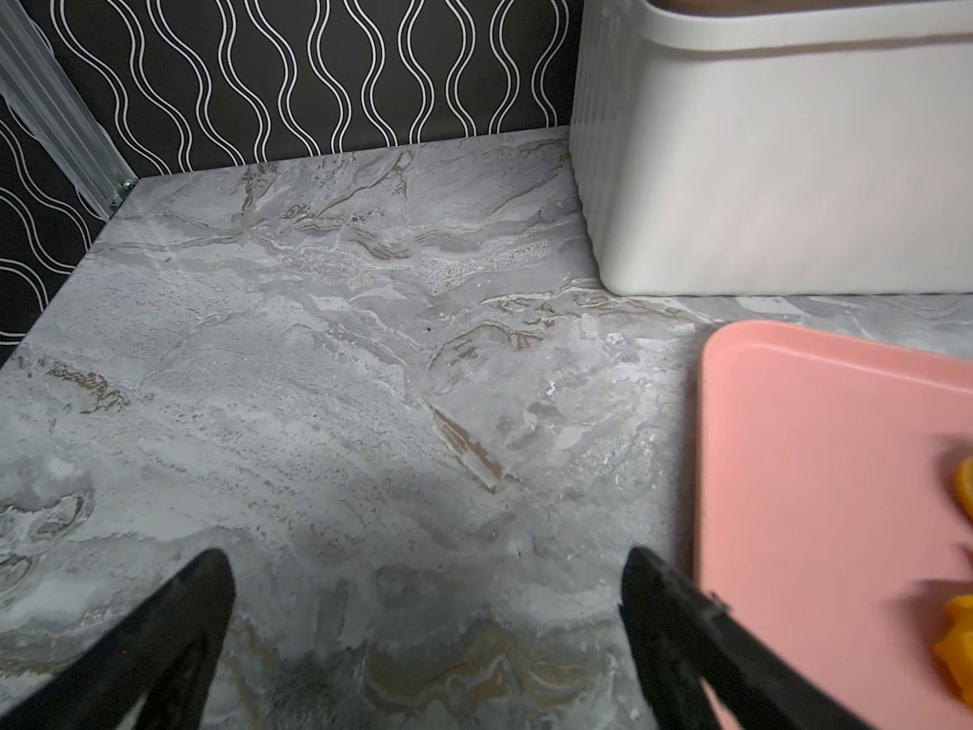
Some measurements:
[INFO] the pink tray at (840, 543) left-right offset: Right: 15 centimetres.
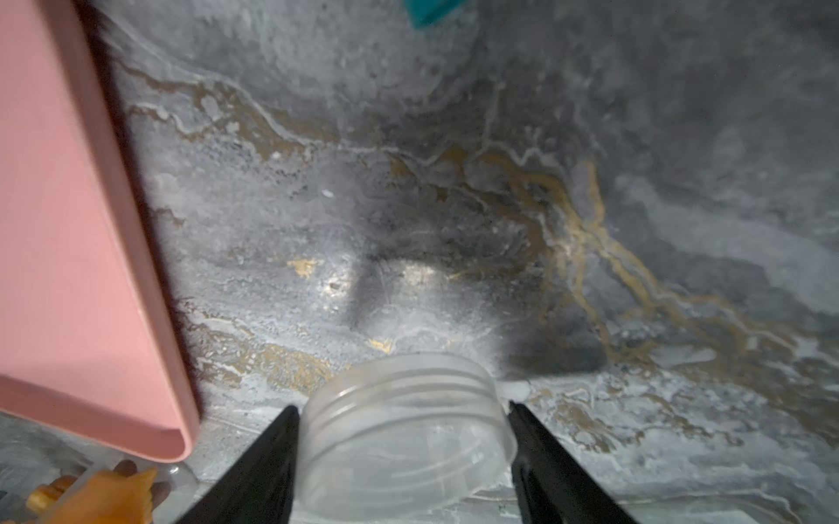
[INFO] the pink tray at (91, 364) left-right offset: Left: 16 centimetres.
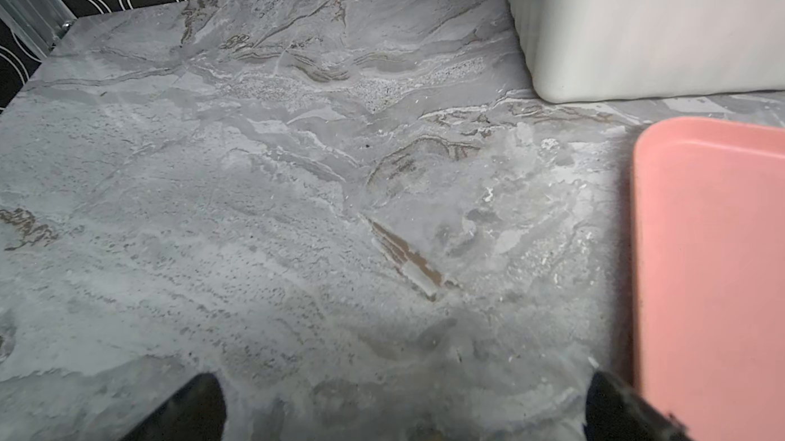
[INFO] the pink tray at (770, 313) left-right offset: Right: 14 centimetres.
